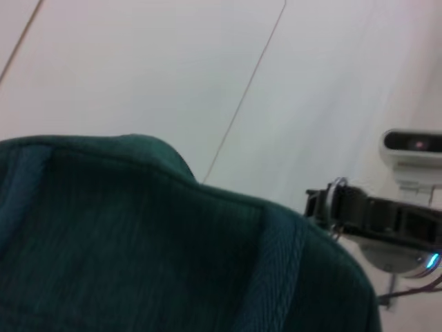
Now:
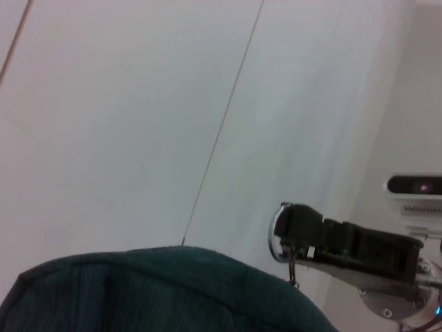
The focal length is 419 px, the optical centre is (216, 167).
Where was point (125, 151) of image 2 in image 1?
[135, 122]
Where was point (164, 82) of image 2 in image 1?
[180, 62]
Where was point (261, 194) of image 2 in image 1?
[267, 193]
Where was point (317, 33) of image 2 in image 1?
[339, 42]
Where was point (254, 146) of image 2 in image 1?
[265, 143]
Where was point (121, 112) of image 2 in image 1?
[135, 84]
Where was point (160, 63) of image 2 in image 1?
[179, 43]
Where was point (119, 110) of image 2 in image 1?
[134, 81]
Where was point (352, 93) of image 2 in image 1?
[371, 108]
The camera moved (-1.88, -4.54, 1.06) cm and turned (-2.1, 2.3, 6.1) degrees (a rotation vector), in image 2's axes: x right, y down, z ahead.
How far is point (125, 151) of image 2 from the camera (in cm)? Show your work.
In image 1: (135, 122)
Lens distortion: small
With the camera's turn undone = (135, 122) rotated by (2.1, -2.3, -6.1) degrees = (112, 116)
Parallax in y = 116 − 151 = -35 px
Pixels from centre = 116 − 167 = -51 px
Depth = (focal length × move down − pixels from centre × move ahead) / parallax = (419 × (-4.54) − (-51) × 1.06) / (-35) = (-1902.26 − (-54.06)) / (-35) = -1848.2 / (-35) = 52.8 cm
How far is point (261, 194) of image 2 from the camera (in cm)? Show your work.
In image 1: (267, 193)
Lens distortion: small
With the camera's turn undone = (267, 193) rotated by (2.1, -2.3, -6.1) degrees = (252, 173)
Parallax in y = 173 − 194 = -21 px
Pixels from centre = 173 − 167 = 6 px
Depth = (focal length × move down − pixels from centre × move ahead) / parallax = (419 × (-4.54) − 6 × 1.06) / (-21) = (-1902.26 − 6.36) / (-21) = -1908.62 / (-21) = 90.9 cm
